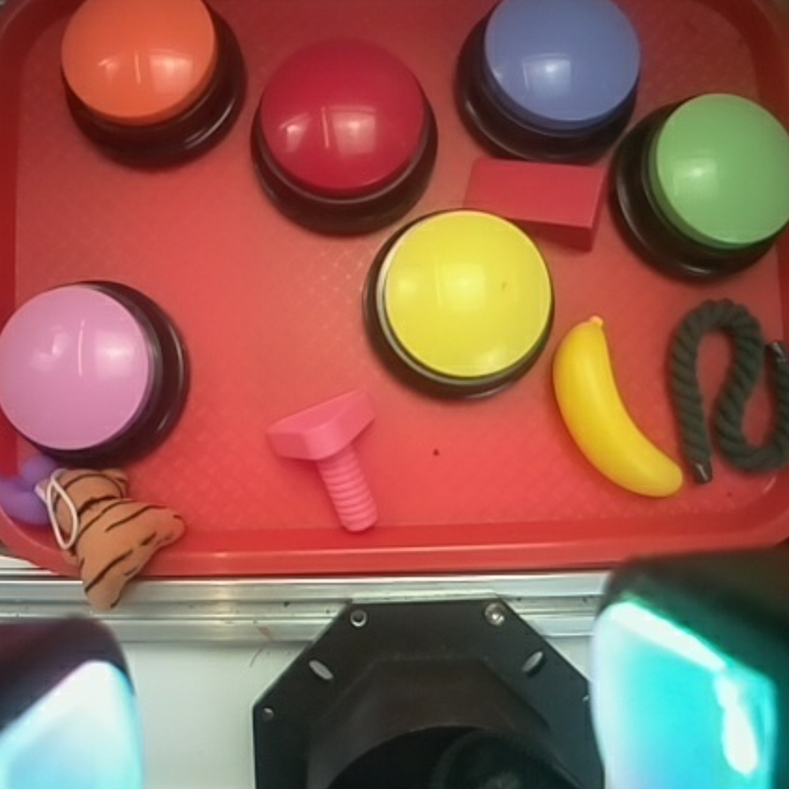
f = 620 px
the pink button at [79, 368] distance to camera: 25.5 centimeters.
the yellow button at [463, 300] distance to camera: 25.9 centimeters.
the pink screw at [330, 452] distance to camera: 26.9 centimeters.
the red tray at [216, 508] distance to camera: 29.1 centimeters.
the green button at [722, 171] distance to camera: 26.1 centimeters.
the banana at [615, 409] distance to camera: 27.9 centimeters.
